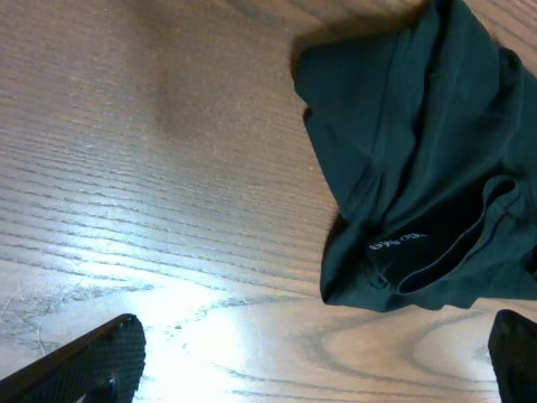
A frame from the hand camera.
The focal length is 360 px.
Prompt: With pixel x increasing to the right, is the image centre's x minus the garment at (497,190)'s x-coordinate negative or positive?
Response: Negative.

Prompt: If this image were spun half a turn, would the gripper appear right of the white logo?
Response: Yes.

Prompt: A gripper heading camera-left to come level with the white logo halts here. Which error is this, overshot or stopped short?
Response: Overshot.

